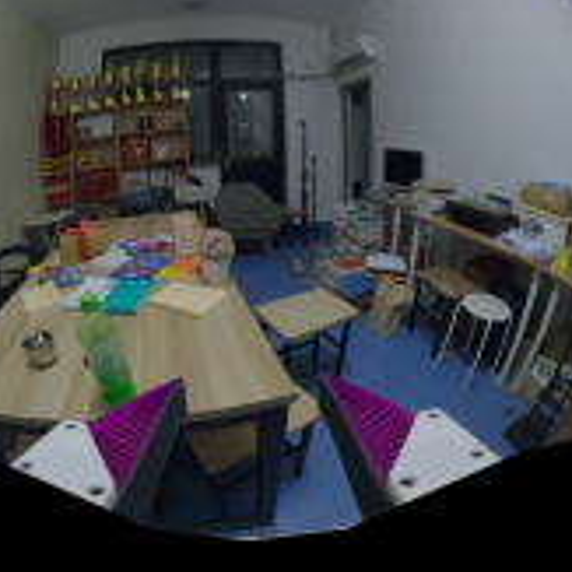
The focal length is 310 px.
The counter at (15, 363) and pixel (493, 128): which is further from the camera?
Pixel (493, 128)
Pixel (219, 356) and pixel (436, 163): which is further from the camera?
Pixel (436, 163)
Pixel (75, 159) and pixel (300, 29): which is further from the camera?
Pixel (300, 29)
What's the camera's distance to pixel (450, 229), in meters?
1.6 meters
